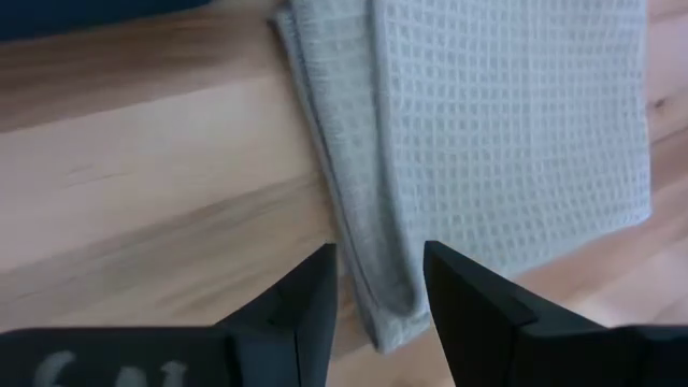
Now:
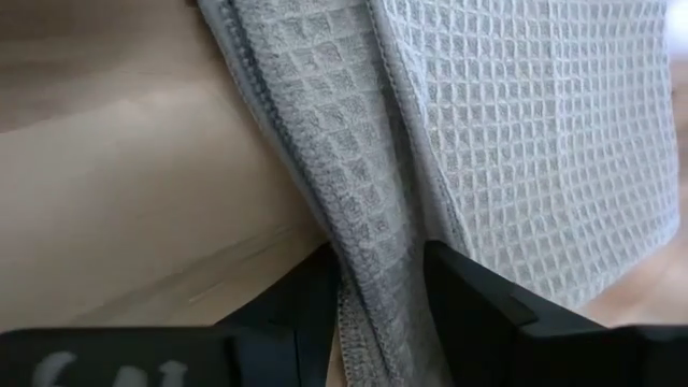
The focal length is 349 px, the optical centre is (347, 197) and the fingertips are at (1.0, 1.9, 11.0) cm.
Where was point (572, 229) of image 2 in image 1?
[539, 204]
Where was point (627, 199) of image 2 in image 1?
[593, 186]
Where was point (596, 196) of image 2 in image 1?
[565, 181]
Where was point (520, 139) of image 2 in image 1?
[498, 130]
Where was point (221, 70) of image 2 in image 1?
[284, 67]
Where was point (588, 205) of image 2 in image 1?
[557, 188]
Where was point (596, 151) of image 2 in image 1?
[568, 145]
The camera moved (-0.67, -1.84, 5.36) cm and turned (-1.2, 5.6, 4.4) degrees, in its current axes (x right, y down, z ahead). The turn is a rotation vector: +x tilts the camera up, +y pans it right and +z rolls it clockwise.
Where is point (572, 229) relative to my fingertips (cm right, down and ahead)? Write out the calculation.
Match in image 1: (539, 204)
Lens distortion: small
With the camera's turn undone = (539, 204) rotated by (1.2, -5.6, -4.4) degrees = (496, 184)
Shift in x = 496 - 572 = -76 px
Pixels from centre = 496 - 347 = 149 px
Depth = (focal length * move right - pixels from centre * move ahead) / shift = (349 * (-0.67) - 149 * 5.36) / (-76) = (-233.83 - 798.64) / (-76) = -1032.47 / (-76) = 13.6 cm
Right of the camera = (x - centre x) * depth / focal length = (572 - 347) * 13.6 / 349 = 8.8 cm
Down from the camera = (y - centre y) * depth / focal length = (229 - 197) * 13.6 / 349 = 1.2 cm
From the fingertips = (right, down, depth) - fingertips = (8.8, 1.2, 13.6) - (1.0, 1.9, 11.0) = (7.8, -0.7, 2.6) cm
Between the fingers? no
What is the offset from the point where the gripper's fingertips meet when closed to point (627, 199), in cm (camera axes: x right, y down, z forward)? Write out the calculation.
Match in image 1: (593, 186)
Lens distortion: small
With the camera's turn undone = (593, 186) rotated by (1.2, -5.6, -4.4) degrees = (544, 163)
Shift in x = 544 - 627 = -83 px
Pixels from centre = 544 - 347 = 197 px
Depth = (focal length * move right - pixels from centre * move ahead) / shift = (349 * (-0.67) - 197 * 5.36) / (-83) = (-233.83 - 1055.92) / (-83) = -1289.75 / (-83) = 15.5 cm
Right of the camera ≈ 12.6 cm
Down from the camera ≈ 0.1 cm
From the fingertips = (right, down, depth) - fingertips = (12.6, 0.1, 15.5) - (1.0, 1.9, 11.0) = (11.6, -1.8, 4.5) cm
Between the fingers? no
